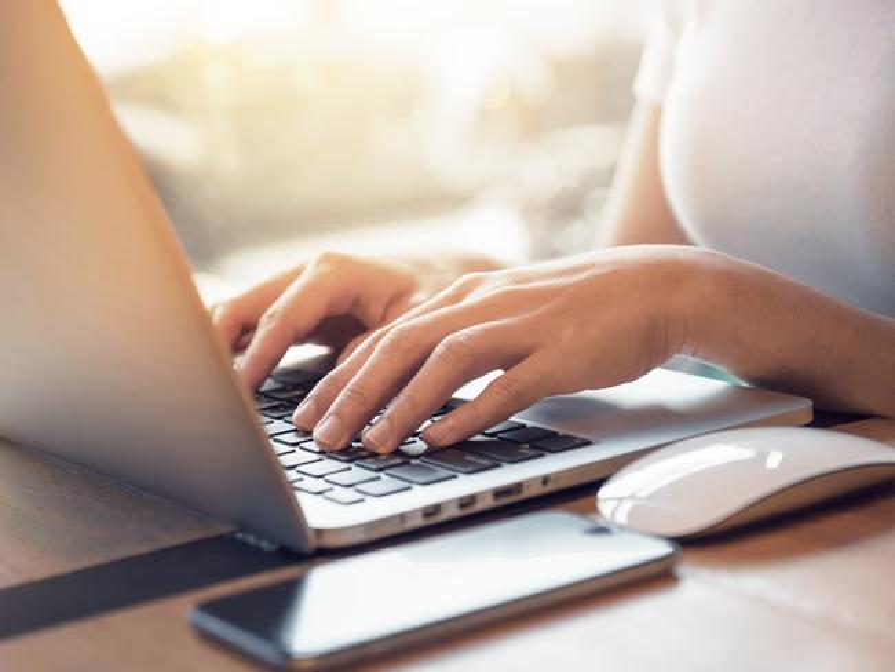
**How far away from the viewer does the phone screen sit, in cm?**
52.3 centimeters.

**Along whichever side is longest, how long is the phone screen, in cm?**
12.5 centimeters.

